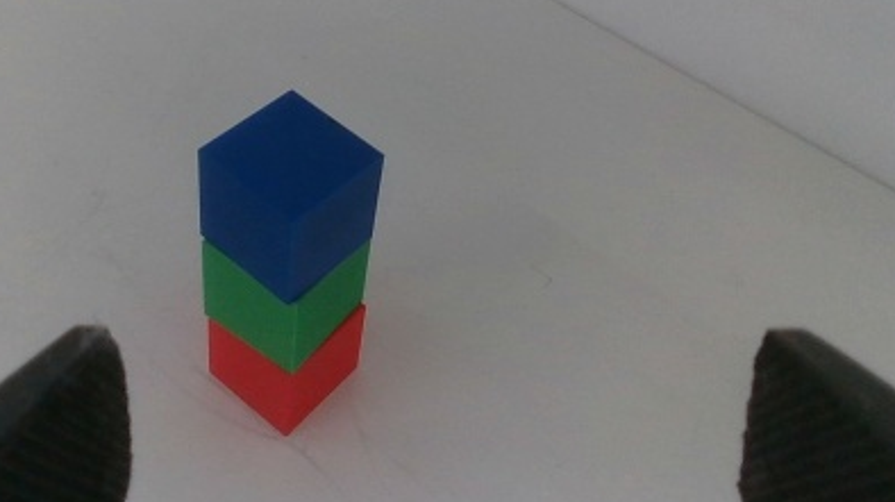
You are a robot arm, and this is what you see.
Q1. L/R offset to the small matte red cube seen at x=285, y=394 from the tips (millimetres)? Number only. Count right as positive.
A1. -54

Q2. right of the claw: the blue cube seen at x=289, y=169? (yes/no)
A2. No

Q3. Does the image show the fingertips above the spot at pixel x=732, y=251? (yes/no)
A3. No

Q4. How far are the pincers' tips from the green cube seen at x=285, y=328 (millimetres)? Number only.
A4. 307

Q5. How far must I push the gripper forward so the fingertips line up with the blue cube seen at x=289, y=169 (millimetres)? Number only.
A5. 249

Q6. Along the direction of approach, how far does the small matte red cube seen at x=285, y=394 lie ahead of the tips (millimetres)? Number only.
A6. 284

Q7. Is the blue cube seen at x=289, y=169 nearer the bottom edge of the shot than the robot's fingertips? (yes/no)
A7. No

